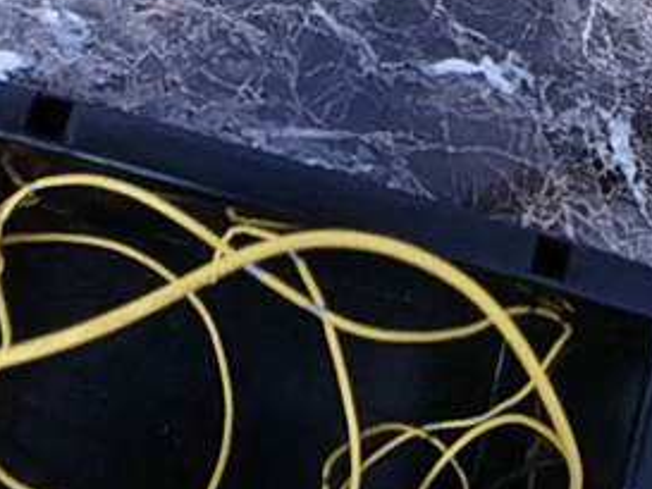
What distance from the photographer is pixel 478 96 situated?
224 millimetres

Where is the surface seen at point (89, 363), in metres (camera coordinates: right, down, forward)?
(-0.060, 0.029, 0.200)

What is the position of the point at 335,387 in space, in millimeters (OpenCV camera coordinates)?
(2, 37, 208)

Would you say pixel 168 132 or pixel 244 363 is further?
pixel 244 363

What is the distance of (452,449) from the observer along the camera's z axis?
20.9 cm

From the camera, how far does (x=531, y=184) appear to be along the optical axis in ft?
0.74

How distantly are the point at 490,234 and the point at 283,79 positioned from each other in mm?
97

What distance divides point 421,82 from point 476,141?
2.2cm

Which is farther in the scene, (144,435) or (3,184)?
(144,435)

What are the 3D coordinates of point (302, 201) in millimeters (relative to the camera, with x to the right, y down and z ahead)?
(-4, -7, 135)

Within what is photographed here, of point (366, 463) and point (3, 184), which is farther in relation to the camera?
point (366, 463)

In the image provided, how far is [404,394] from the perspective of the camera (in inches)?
8.28

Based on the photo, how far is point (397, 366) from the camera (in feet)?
0.69

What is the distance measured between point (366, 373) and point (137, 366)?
59 millimetres

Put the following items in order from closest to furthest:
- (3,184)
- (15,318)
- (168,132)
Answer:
1. (168,132)
2. (3,184)
3. (15,318)

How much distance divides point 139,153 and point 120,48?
0.09m

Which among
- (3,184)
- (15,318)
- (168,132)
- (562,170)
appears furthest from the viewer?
(562,170)

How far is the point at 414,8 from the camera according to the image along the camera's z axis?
224mm

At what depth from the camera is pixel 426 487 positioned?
0.684 feet

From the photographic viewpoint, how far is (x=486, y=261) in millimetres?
138

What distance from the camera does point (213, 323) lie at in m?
0.20

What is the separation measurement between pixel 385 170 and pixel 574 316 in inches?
3.07

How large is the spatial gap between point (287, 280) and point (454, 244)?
0.07 metres
